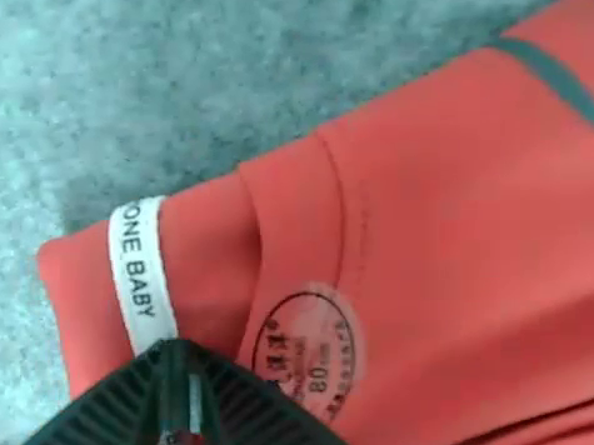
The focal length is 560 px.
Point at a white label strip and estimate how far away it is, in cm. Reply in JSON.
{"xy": [134, 271], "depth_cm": 11.5}
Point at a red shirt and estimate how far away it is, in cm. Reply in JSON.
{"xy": [422, 271], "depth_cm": 11.4}
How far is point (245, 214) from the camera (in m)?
0.114
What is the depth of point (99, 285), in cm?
11.7
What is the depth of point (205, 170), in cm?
12.5
